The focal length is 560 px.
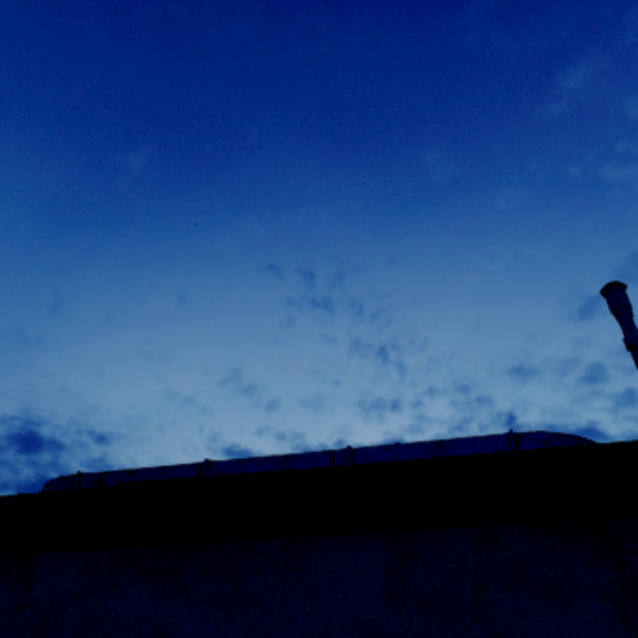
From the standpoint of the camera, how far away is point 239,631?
223cm

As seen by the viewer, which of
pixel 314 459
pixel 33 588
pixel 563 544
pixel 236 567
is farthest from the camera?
pixel 314 459

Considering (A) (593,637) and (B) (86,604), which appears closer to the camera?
(A) (593,637)

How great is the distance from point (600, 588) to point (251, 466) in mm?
2247

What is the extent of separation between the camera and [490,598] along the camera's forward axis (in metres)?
2.08

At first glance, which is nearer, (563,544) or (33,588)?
(563,544)

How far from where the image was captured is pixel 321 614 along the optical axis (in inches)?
86.2

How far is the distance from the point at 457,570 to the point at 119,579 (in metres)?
1.46

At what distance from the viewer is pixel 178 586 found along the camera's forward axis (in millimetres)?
2393

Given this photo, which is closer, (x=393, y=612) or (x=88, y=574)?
(x=393, y=612)

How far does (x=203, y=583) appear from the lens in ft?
7.79

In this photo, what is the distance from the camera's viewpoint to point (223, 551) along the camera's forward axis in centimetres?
243

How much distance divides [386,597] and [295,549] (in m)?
0.41

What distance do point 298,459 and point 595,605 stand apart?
201cm

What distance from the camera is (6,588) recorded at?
102 inches

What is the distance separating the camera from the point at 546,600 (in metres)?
2.03

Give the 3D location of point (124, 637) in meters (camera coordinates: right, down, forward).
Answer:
(-0.81, 1.34, 2.33)

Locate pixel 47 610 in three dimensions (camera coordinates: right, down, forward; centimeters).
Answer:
(-120, 131, 248)

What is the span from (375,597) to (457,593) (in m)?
0.31

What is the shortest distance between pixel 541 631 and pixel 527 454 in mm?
615

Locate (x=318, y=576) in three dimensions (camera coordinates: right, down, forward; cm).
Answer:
(-1, 105, 228)

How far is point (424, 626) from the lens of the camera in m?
2.08

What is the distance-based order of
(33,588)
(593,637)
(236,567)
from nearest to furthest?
1. (593,637)
2. (236,567)
3. (33,588)
